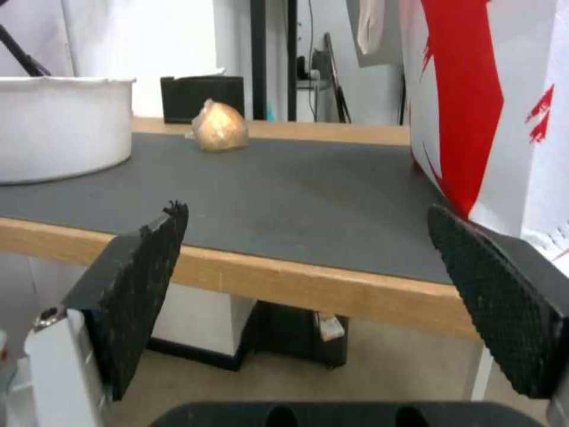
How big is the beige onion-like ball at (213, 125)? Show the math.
Real size ≈ 9.3 cm
Edges: (192, 125), (246, 125)
Apparent size = 246 - 192 = 54 px
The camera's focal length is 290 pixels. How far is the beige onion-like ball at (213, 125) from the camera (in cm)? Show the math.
Depth = focal length · real size / apparent size = 290 · 9.3 / 54 = 49.9 cm
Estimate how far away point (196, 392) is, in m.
1.09
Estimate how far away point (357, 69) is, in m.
2.85
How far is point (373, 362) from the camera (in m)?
1.19
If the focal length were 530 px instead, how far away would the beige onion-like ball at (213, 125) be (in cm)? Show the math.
Depth = focal length · real size / apparent size = 530 · 9.3 / 54 = 91.3 cm
